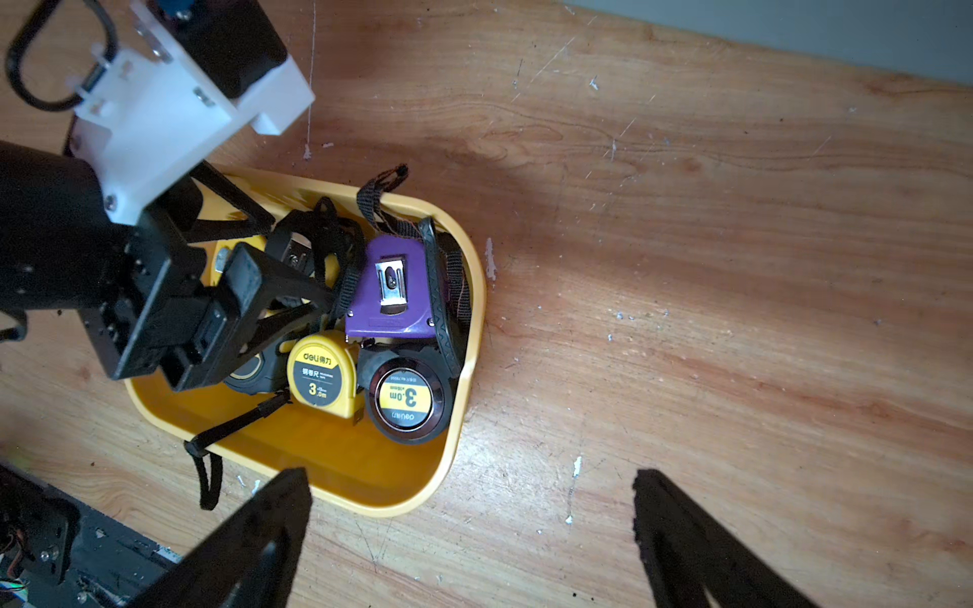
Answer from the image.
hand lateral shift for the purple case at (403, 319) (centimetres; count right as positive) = -4.5
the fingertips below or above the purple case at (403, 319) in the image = below
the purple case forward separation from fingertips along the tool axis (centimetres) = 11.3
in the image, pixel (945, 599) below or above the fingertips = below
